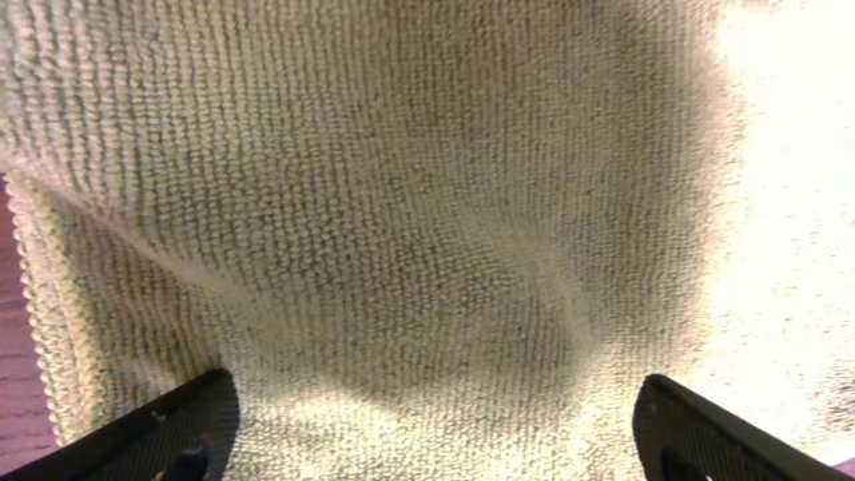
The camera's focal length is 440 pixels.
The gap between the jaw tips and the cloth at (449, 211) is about 4.1 cm.
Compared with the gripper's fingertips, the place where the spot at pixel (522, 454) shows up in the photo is lower.
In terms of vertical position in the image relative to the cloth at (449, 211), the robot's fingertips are further down.
